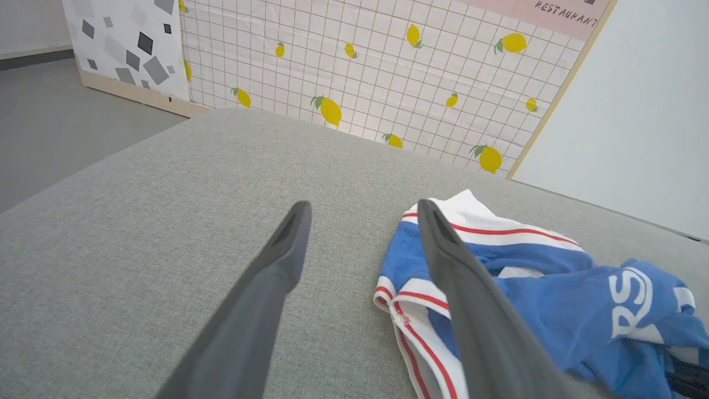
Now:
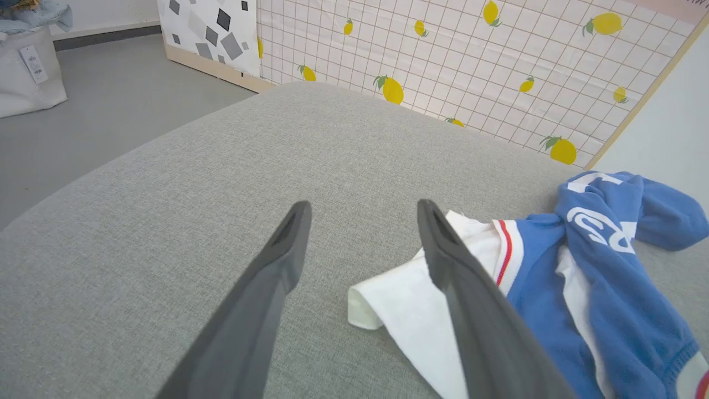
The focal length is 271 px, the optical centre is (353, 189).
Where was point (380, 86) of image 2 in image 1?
[317, 106]
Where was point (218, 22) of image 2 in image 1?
[139, 46]
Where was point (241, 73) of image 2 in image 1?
[169, 98]
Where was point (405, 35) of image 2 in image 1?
[336, 57]
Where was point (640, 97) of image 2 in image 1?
[548, 105]
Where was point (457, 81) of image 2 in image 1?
[390, 99]
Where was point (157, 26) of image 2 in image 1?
[69, 51]
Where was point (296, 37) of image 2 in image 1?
[226, 60]
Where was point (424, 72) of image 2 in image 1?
[358, 92]
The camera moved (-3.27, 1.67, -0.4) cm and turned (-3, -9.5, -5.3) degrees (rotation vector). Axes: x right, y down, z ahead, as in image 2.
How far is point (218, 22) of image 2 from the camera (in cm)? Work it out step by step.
In image 1: (139, 46)
Lens distortion: small
Without the rotation = (139, 46) rotated by (3, 9.5, 5.3) degrees = (212, 27)
Parallax in x = 212 - 218 = -6 px, too small to triangulate
Depth by eye ≈ 106.5 cm
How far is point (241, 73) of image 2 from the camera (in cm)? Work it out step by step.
In image 1: (169, 98)
Lens distortion: small
Without the rotation = (169, 98) rotated by (3, 9.5, 5.3) degrees = (234, 77)
Parallax in x = 234 - 241 = -7 px, too small to triangulate
Depth by eye ≈ 116.2 cm
